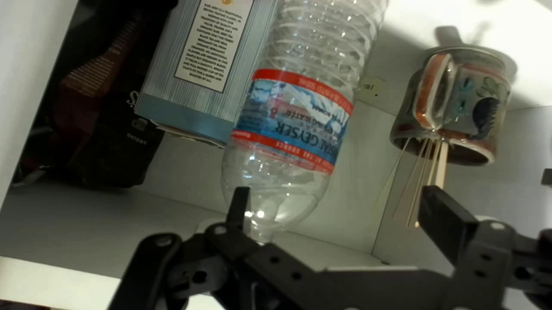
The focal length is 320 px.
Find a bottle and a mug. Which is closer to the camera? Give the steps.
Bottle: at (297, 116), depth ≈ 15.8 cm
Mug: at (482, 98), depth ≈ 23.0 cm
Comparison: 15.8 < 23.0
Closer to the camera: bottle
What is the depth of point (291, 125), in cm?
15.7
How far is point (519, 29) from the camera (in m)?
0.211
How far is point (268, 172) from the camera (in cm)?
16.2
